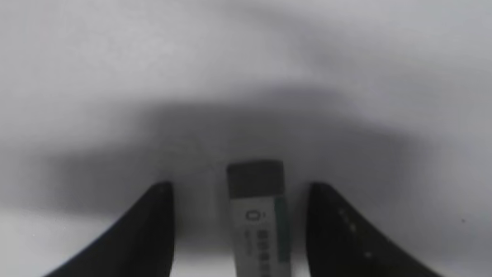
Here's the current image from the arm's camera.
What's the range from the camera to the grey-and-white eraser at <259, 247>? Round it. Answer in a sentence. The camera is separated from the grey-and-white eraser at <259, 247> by 11 cm.
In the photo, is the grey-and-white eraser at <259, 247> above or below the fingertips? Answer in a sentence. The grey-and-white eraser at <259, 247> appears below the fingertips in the photo.
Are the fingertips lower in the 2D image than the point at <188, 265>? No.
